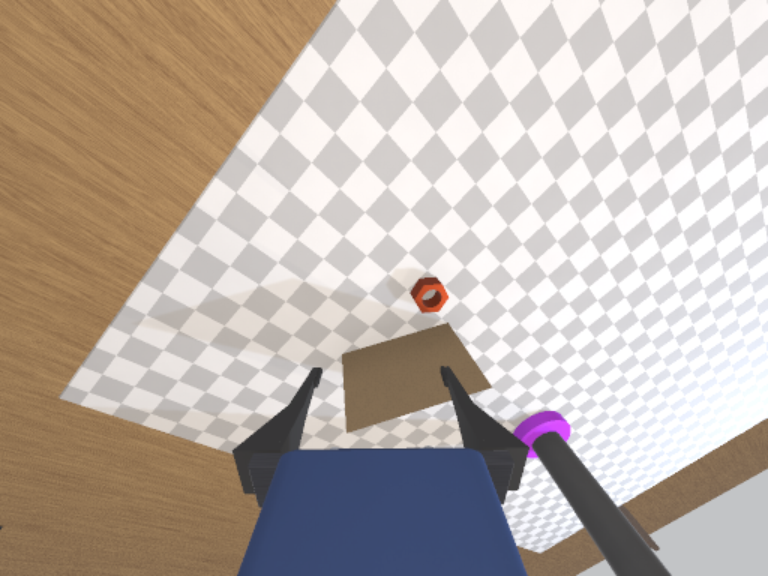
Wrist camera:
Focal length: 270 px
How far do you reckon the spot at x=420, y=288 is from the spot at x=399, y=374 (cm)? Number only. 8.5
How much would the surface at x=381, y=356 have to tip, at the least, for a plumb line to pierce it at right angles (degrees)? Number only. 90
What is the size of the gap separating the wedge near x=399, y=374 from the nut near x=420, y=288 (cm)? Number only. 3.1
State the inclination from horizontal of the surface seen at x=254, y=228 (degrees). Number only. 0
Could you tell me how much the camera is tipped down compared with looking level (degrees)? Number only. 61
